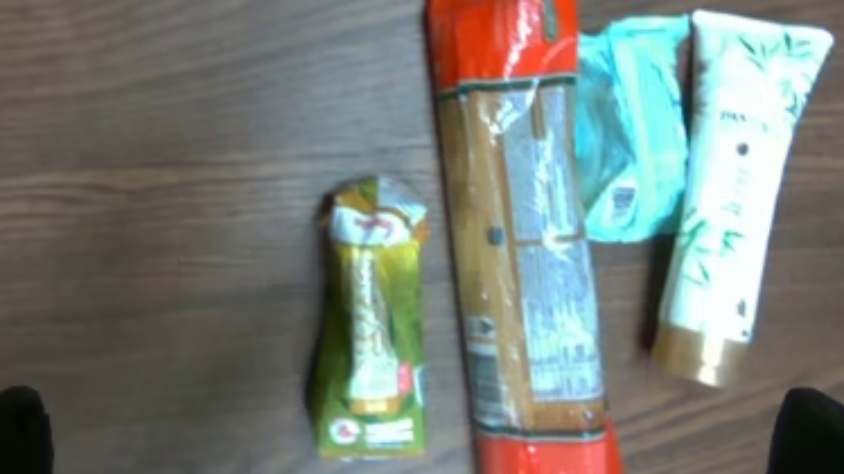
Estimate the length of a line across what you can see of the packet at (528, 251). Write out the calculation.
Actual size ~ 6.9 cm
Endpoints: (456, 259), (588, 245)
Size in pixels = sqrt((588 - 456)**2 + (259 - 245)**2) = 133 px
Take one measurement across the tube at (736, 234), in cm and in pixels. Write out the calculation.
Actual size ~ 20.6 cm
Endpoints: (718, 383), (763, 21)
Size in pixels = sqrt((763 - 718)**2 + (383 - 21)**2) = 365 px
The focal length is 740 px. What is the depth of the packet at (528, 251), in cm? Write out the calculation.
Distance from the camera = focal length * actual size / size in pixels = 740 * 6.9 / 133 = 38.4 cm
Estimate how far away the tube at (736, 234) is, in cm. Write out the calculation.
Distance from the camera = focal length * actual size / size in pixels = 740 * 20.6 / 365 = 41.8 cm
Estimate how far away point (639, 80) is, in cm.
39.6
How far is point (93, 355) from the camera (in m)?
0.382
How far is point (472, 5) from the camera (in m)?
0.380
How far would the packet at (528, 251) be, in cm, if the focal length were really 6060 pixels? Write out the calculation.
Distance from the camera = focal length * actual size / size in pixels = 6060 * 6.9 / 133 = 314.4 cm
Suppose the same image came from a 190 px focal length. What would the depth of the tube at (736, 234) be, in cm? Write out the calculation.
Distance from the camera = focal length * actual size / size in pixels = 190 * 20.6 / 365 = 10.7 cm
